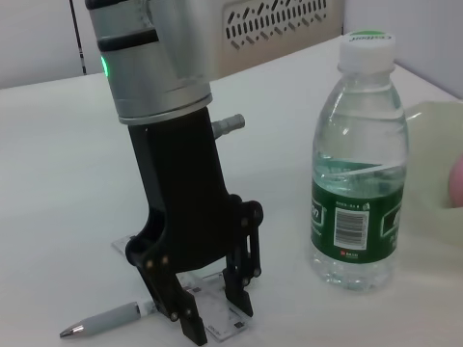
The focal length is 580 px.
Estimate how far the bottle located at (361,131) lies from the silver pen located at (129,312) in the physical scene.
19.5 centimeters.
Guess the length of the bottle.
17.9 centimeters.
What's the depth of the bottle in this frame?
36.1 centimeters.
